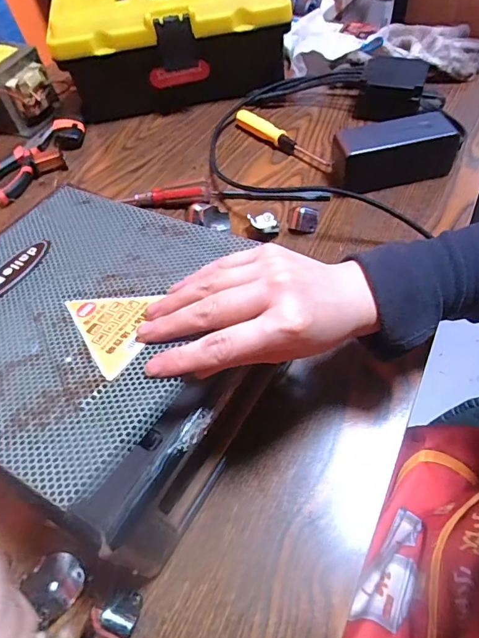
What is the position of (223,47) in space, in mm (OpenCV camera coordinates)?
(-18, -339, 565)

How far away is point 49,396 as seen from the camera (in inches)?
10.00

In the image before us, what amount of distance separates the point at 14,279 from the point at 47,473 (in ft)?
0.557

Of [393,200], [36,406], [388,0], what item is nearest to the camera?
[36,406]

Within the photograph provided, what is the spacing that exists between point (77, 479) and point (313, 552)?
0.567 ft

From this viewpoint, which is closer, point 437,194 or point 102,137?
point 437,194

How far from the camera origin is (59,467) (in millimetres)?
220

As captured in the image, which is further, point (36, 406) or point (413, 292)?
point (413, 292)

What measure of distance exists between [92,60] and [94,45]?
0.024 metres

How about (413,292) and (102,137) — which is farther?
(102,137)

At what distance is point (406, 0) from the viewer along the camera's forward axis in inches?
42.73

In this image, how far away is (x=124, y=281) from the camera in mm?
309

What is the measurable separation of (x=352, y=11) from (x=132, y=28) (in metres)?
0.714

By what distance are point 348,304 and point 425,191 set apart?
0.287 meters

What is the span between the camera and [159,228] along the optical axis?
340 mm

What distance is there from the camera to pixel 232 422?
1.092 ft

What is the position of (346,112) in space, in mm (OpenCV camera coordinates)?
(143, -272, 579)

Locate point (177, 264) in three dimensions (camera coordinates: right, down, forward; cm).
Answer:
(-4.1, -3.7, 31.1)

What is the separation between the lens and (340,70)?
0.577 metres

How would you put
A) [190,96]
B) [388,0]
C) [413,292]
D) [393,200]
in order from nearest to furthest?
[413,292] < [393,200] < [190,96] < [388,0]

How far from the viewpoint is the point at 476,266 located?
0.292m

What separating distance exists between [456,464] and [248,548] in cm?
26.1

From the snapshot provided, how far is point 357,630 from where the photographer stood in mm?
377
